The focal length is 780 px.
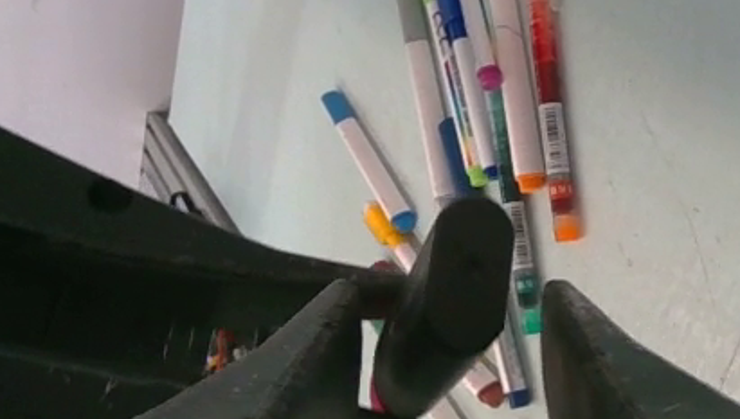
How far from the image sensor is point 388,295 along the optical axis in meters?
0.173

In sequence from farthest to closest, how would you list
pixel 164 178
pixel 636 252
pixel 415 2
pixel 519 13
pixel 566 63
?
pixel 164 178
pixel 415 2
pixel 519 13
pixel 566 63
pixel 636 252

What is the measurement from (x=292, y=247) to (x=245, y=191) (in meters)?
0.103

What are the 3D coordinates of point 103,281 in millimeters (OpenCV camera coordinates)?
(-60, 16, 185)

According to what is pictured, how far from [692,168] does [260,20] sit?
428 millimetres

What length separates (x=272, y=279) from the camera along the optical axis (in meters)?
0.176

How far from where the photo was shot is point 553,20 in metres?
0.325

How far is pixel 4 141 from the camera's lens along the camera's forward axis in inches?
6.69

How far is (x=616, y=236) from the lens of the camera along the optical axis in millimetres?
296

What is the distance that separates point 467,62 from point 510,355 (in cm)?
13.9

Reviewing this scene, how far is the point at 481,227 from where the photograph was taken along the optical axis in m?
0.112

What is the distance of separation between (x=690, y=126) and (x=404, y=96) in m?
0.196

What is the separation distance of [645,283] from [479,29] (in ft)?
0.441

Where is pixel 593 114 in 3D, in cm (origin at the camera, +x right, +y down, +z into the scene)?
(9.1, -3.9, 30.6)

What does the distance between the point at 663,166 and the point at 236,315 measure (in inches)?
6.61

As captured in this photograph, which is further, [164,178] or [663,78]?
[164,178]

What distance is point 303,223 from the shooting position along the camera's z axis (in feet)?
1.808

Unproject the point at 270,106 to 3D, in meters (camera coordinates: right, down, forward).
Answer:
(-0.073, -0.078, 0.601)

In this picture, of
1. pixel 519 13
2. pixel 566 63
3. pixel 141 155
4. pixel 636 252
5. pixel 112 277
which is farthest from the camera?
pixel 141 155

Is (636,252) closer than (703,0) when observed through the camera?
No

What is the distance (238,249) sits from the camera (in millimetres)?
178

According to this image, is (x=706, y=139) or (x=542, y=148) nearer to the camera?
(x=706, y=139)

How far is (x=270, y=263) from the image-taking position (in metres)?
0.177
